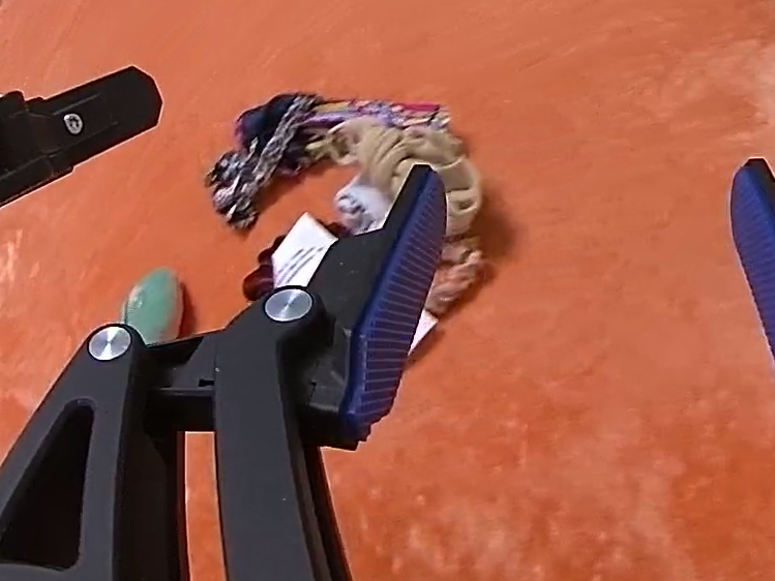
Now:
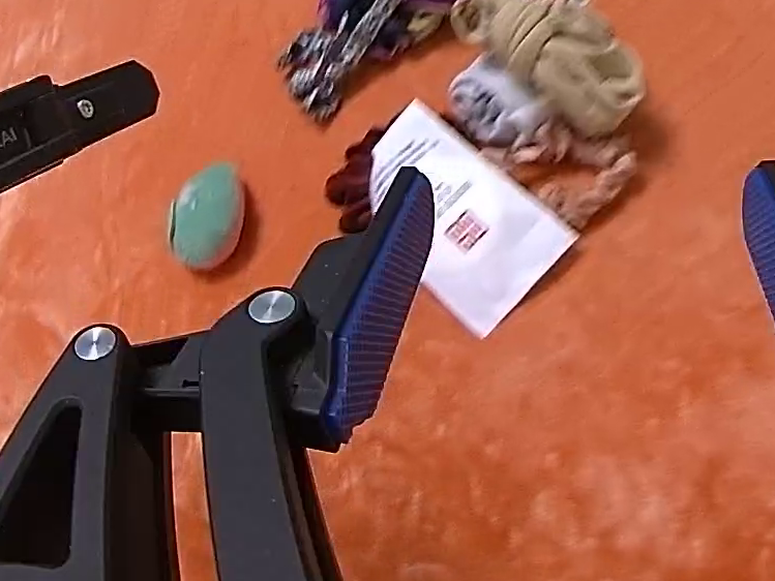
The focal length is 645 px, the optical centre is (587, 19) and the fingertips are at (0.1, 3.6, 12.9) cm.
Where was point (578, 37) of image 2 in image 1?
[427, 157]
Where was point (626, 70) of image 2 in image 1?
[467, 182]
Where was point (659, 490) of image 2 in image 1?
[504, 525]
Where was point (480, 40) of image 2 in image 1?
[351, 163]
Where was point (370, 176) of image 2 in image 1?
[273, 276]
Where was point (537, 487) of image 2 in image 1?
[410, 522]
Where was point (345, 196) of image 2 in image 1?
[257, 293]
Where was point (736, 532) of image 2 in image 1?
[568, 561]
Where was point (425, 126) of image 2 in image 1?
[314, 234]
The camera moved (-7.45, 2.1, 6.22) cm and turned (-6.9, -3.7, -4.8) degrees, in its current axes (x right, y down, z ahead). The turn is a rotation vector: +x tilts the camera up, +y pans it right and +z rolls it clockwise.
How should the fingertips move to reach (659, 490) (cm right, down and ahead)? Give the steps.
In image 1: (504, 525)
Lens distortion: too large to triangulate
Estimated depth: about 21.4 cm
Right of the camera: about 3.0 cm
Down from the camera: about 19.6 cm
From the fingertips = (right, down, depth) - fingertips = (3.0, 19.6, 21.4) - (0.1, 3.6, 12.9) = (2.9, 16.0, 8.5) cm
Between the fingers? no
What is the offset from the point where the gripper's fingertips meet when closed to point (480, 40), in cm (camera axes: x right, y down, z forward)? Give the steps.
In image 1: (351, 163)
Lens distortion: too large to triangulate
Estimated depth: about 33.9 cm
Right of the camera = (x - centre x) * depth / focal length = (480 - 587) * 33.9 / 645 = -5.6 cm
Down from the camera = (y - centre y) * depth / focal length = (40 - 19) * 33.9 / 645 = 1.1 cm
From the fingertips = (right, down, depth) - fingertips = (-5.6, 1.1, 33.9) - (0.1, 3.6, 12.9) = (-5.7, -2.5, 21.0) cm
Between the fingers? no
